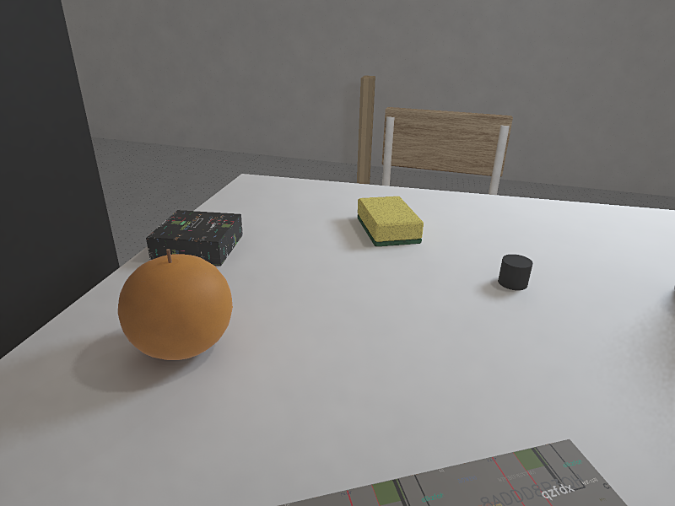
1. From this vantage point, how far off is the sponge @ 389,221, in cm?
The sponge @ 389,221 lies at roughly 53.4 centimetres from the camera.
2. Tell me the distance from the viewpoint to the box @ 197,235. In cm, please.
The estimated depth of the box @ 197,235 from the camera is 49.0 centimetres.
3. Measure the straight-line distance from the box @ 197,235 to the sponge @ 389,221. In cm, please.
The Euclidean distance from the box @ 197,235 to the sponge @ 389,221 measures 21.2 centimetres.
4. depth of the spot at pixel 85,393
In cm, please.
In this image, the depth of the spot at pixel 85,393 is roughly 32.5 centimetres.
